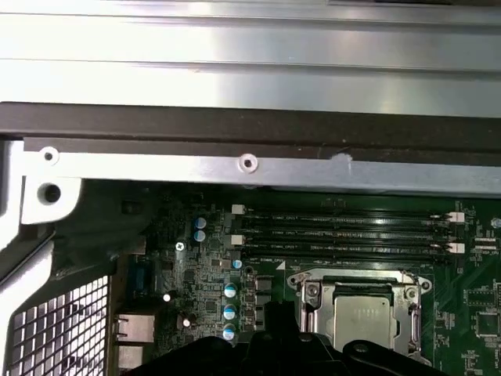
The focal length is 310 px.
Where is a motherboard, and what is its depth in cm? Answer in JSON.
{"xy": [394, 272], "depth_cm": 21.9}
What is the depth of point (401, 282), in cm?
21.9
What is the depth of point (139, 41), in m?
0.258
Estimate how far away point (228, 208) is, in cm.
22.4
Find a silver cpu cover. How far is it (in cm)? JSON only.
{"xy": [348, 305], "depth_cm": 21.2}
